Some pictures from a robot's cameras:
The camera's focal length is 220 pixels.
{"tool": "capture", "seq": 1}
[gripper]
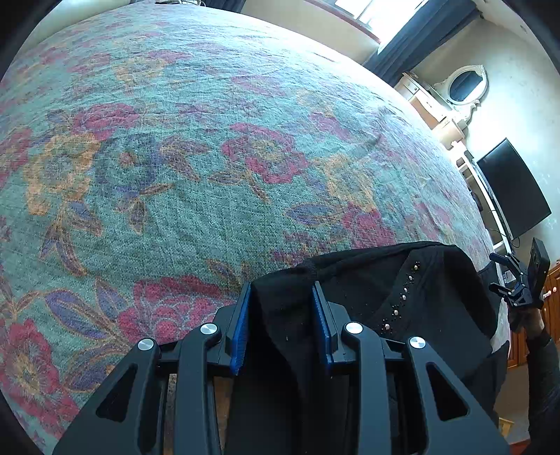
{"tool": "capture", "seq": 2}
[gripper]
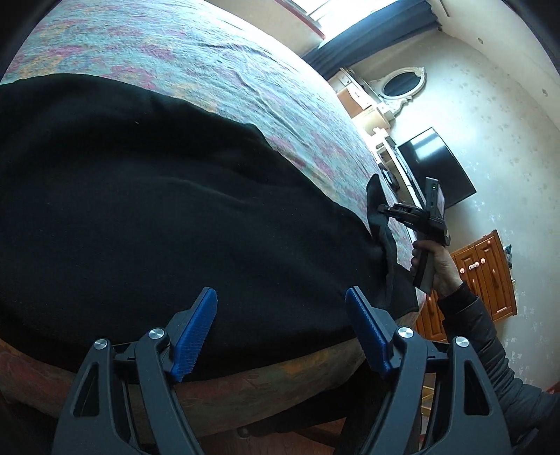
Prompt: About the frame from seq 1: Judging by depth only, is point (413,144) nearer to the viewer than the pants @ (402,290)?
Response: No.

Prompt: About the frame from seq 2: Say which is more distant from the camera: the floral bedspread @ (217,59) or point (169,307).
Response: The floral bedspread @ (217,59).

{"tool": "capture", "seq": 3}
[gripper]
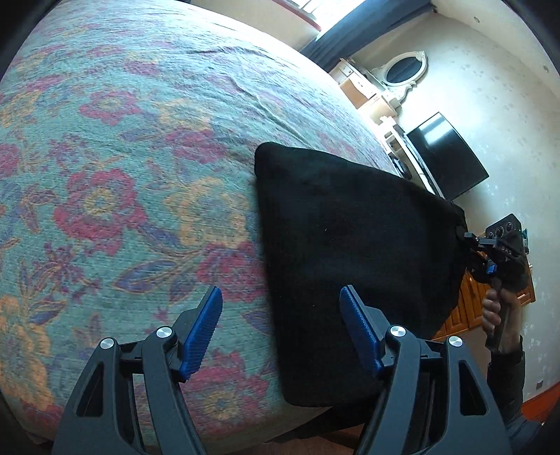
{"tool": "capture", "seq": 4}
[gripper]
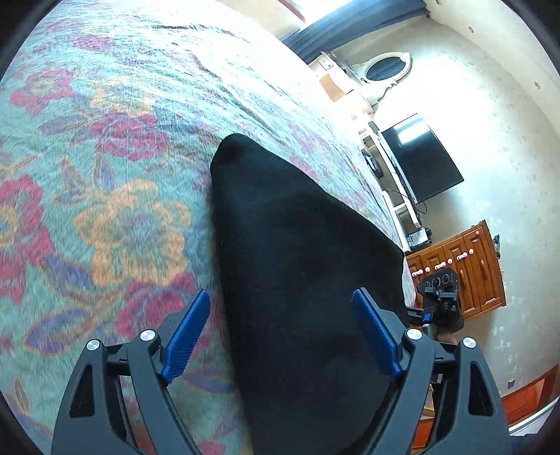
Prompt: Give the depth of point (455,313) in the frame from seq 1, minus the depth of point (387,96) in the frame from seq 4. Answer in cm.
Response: -173.3 cm.

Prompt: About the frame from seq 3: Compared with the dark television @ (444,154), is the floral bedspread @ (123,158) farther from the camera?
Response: No.

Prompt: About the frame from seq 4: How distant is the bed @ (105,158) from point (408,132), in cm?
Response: 219.5 cm.

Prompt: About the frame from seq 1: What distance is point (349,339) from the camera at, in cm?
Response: 7.1 cm.

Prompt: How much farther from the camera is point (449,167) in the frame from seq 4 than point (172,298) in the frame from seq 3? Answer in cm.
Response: 115.3 cm.

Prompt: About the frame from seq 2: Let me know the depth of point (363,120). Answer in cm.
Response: 201.8 cm.

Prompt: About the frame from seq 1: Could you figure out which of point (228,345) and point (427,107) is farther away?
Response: Point (427,107).

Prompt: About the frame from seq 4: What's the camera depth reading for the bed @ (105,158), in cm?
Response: 10.2 cm.

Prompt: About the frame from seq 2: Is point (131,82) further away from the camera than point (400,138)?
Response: No.

